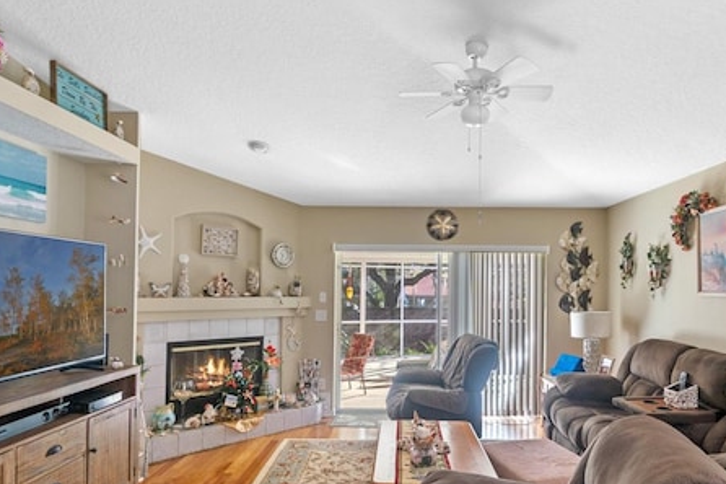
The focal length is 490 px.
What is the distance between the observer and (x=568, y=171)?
4283 millimetres

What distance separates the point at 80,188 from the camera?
3.66 metres

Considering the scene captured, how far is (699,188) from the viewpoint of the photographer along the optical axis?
11.9 feet

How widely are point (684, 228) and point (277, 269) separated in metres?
4.00

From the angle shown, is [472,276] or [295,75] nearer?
[295,75]

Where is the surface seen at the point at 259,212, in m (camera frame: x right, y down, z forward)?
(-1.08, -0.31, 5.40)

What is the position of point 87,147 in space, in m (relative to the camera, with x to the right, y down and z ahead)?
(-1.69, -0.58, 3.27)

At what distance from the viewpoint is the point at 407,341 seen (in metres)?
6.74

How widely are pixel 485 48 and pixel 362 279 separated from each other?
4.58 metres

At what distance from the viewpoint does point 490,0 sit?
211 cm

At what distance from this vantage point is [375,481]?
238 cm

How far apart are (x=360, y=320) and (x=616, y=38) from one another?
5075mm

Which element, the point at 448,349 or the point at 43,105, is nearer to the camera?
the point at 43,105

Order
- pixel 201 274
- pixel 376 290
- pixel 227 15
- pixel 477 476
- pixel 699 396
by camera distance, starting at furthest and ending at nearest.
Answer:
pixel 376 290
pixel 201 274
pixel 699 396
pixel 227 15
pixel 477 476

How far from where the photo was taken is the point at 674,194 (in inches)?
156

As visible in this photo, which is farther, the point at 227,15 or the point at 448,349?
the point at 448,349

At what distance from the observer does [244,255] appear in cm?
540

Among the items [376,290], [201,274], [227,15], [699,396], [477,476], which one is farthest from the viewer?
[376,290]

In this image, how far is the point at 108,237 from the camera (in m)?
3.68

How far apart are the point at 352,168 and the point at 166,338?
7.47 ft

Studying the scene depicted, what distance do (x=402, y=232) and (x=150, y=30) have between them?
11.6 ft

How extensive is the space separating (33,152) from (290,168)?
195cm

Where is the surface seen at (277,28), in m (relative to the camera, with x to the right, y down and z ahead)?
(-0.41, -1.05, 2.54)
